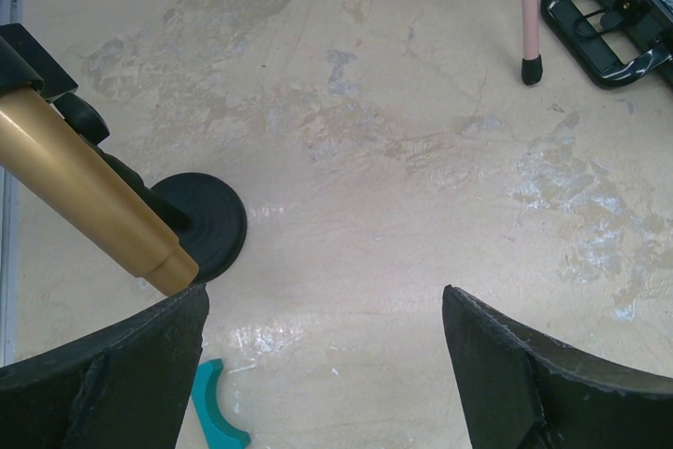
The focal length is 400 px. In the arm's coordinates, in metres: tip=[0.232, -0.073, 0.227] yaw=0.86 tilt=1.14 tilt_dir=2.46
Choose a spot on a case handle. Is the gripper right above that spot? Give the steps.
Case handle: at (613, 74)
Spot straight below the gripper: (350, 327)
Error right in the image ≈ 0.259 m
Error up in the image ≈ 0.239 m
Image right, in the arm's axes = (cos(yaw), sin(yaw)) = (cos(0.86), sin(0.86)) = (0.652, 0.758)
Image up, in the arm's axes = (-sin(yaw), cos(yaw)) = (-0.758, 0.652)
Move = error right × image right + error up × image up = 0.259 × (0.652, 0.758) + 0.239 × (-0.758, 0.652) = (-0.012, 0.352) m
New position = tip + move = (0.232, -0.073) + (-0.012, 0.352) = (0.220, 0.279) m
Length of the move = √((-0.012)² + 0.352²) = 0.352 m
Lined up (within 0.02 m)? 0.352 ≥ 0.02, so no
